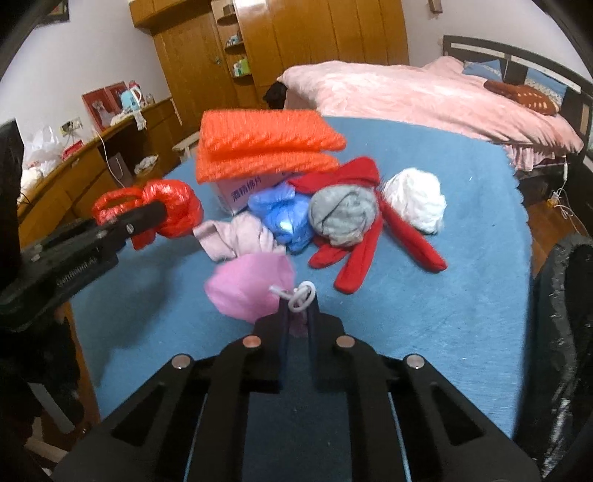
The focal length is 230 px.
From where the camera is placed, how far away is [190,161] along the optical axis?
16.26 inches

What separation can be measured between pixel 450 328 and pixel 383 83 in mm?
702

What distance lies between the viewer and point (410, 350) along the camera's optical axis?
0.114 meters

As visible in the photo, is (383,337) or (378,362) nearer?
(378,362)

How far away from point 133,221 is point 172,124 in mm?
2192

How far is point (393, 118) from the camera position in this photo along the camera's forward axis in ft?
1.594

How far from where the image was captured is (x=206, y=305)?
0.164 meters

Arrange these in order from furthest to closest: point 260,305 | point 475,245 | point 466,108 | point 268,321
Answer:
1. point 466,108
2. point 475,245
3. point 260,305
4. point 268,321

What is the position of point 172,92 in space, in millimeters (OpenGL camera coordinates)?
(-1945, 2332, -2545)

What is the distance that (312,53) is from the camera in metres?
2.146

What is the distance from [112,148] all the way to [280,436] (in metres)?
1.601

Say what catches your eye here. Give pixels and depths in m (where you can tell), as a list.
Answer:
- blue plastic bag (281, 219): 0.171 m
- pale pink sock (233, 234): 0.176 m
- white wad (415, 200): 0.168 m
- white box (237, 193): 0.216 m
- pink face mask (252, 289)
- grey sock roll (344, 211): 0.152 m

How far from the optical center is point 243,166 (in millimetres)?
181

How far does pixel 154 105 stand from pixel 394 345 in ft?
7.075

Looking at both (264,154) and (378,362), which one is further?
(264,154)

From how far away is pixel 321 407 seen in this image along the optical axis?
0.102 m

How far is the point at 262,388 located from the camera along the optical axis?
63 millimetres

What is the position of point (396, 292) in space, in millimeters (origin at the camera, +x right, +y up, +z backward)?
(69, -34, -145)
